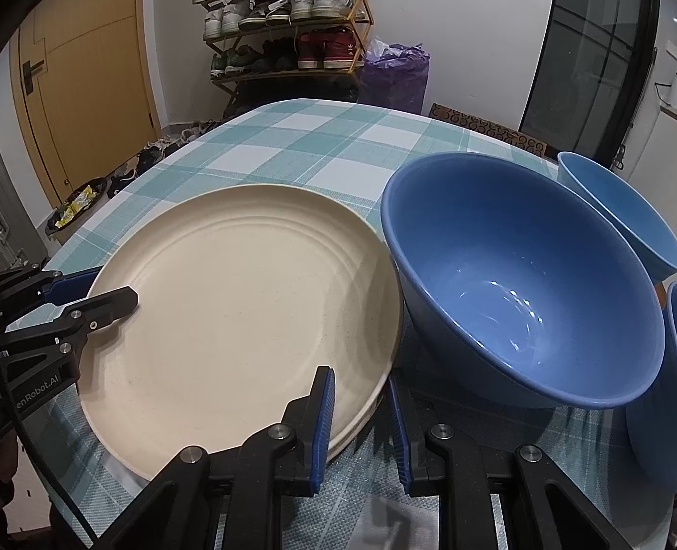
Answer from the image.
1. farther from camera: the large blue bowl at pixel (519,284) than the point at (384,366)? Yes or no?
yes
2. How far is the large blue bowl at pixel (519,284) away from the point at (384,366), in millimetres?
About 125 millimetres.
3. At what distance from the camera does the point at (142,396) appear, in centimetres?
Roughly 12.9 centimetres from the viewpoint.
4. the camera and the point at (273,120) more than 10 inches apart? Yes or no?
yes
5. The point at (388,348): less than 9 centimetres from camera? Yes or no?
no
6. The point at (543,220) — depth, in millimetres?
Around 166 millimetres.
